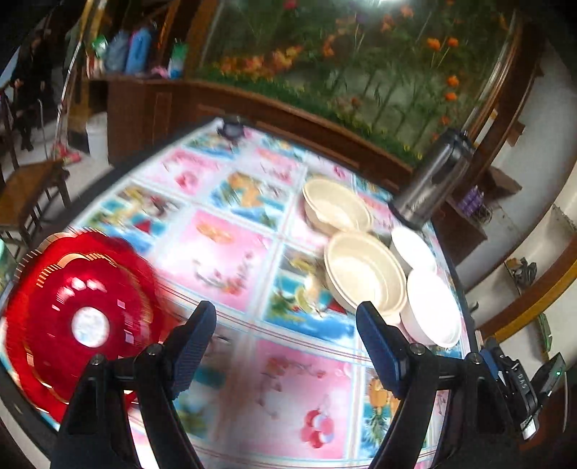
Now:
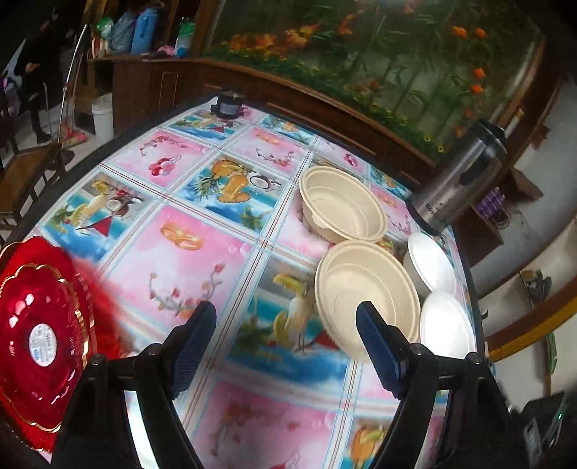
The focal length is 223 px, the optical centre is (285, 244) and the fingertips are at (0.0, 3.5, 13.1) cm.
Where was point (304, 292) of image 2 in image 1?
[314, 272]
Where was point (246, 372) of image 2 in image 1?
[279, 331]
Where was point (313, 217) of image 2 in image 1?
[317, 214]
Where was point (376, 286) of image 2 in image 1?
[370, 267]
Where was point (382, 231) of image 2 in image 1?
[369, 226]
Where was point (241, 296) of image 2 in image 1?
[268, 274]
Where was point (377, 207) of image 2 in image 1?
[364, 209]
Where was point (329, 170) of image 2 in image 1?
[323, 181]
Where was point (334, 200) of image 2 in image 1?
[329, 204]
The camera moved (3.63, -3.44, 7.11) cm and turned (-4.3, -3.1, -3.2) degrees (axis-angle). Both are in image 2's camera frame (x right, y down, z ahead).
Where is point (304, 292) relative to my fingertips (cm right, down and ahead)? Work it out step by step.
Match in image 1: (314, 272)
Lens distortion: small
Corrected for the turn = (314, 272) rotated by (4.3, 3.1, 3.2) degrees = (325, 257)
Shift in y = 257 − 292 = -35 px
Pixels from centre = 257 − 244 = 13 px
Depth = (focal length × move down − pixels from centre × move ahead) / shift = (223 × (-3.44) − 13 × 7.11) / (-35) = (-767.12 − 92.43) / (-35) = -859.55 / (-35) = 24.6 cm
Right of the camera = (x − centre x) × depth / focal length = (304 − 285) × 24.6 / 223 = 2.1 cm
Down from the camera = (y − centre y) × depth / focal length = (292 − 244) × 24.6 / 223 = 5.3 cm
Offset = (right, down, depth) − fingertips = (2.1, 5.3, 24.6) − (0.0, 3.5, 13.1) = (2.1, 1.8, 11.5) cm
Between the fingers? no
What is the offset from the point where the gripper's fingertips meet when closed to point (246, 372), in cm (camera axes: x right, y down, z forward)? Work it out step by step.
Match in image 1: (279, 331)
Lens distortion: too large to triangulate
Depth by eye ≈ 17.2 cm
Right of the camera ≈ -3.5 cm
Down from the camera ≈ 11.4 cm
Offset = (right, down, depth) − fingertips = (-3.5, 11.4, 17.2) − (0.0, 3.5, 13.1) = (-3.5, 7.9, 4.1) cm
Between the fingers? no
